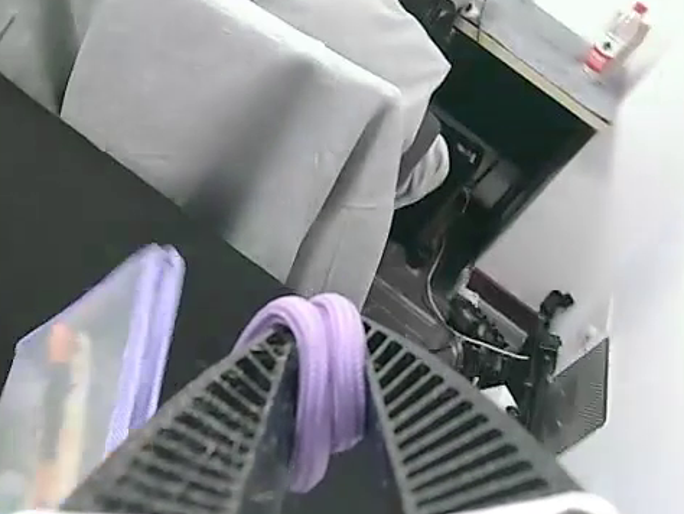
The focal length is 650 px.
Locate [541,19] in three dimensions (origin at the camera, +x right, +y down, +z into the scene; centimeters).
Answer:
(54.2, -64.5, 170.3)

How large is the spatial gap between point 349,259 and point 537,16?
4.370 feet

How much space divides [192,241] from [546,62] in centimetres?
121.8

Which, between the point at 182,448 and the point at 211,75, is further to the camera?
the point at 211,75

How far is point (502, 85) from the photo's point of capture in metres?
1.569

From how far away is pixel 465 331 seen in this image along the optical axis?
1806 mm

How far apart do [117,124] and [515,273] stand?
1.519 metres

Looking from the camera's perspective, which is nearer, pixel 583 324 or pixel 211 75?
pixel 211 75

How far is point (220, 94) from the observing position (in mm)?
570

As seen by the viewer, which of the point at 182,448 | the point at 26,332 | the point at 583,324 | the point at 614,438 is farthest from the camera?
the point at 583,324

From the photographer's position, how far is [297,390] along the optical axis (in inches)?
4.75

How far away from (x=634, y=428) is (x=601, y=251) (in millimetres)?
740

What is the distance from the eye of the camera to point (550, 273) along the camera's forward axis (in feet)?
6.104

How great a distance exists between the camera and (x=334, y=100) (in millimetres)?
562

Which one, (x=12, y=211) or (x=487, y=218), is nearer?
(x=12, y=211)

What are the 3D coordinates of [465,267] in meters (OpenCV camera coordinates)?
(0.361, 0.032, 1.884)

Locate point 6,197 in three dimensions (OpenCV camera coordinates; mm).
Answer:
(-253, -46, 514)

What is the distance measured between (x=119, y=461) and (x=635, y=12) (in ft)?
5.930

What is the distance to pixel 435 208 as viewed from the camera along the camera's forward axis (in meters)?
1.843

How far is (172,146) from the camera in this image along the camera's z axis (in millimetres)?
607

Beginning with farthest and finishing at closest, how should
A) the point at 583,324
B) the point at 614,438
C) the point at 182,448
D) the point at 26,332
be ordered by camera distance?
the point at 583,324, the point at 614,438, the point at 26,332, the point at 182,448

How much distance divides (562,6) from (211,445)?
186.0cm

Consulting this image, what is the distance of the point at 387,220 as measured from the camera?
2.255 ft
